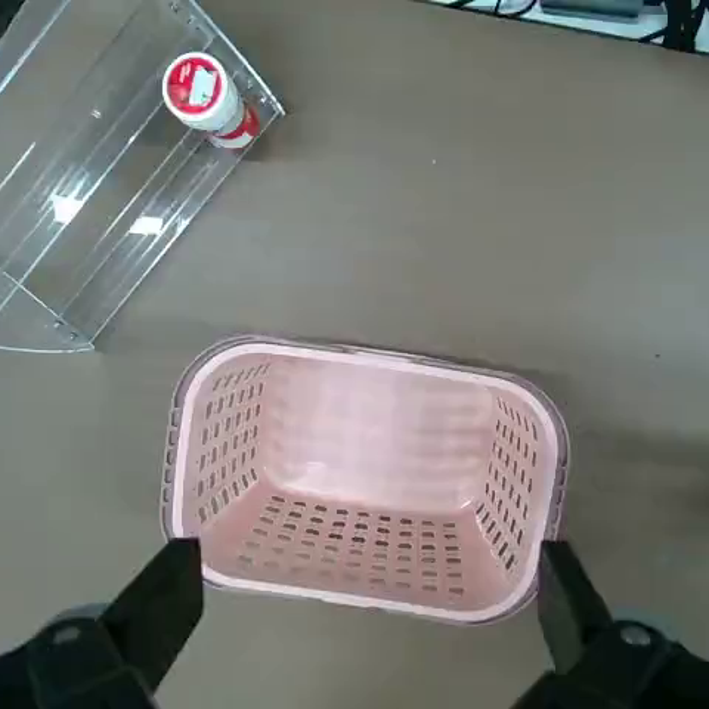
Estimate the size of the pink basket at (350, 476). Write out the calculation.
Real size ≈ 29.8 cm
Opposite edges: (166, 449), (560, 507)
Size in pixels = sqrt((560 - 166)^2 + (507 - 449)^2) = 398 px
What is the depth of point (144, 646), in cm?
11.0
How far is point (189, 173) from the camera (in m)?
0.570
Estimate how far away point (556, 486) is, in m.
0.427
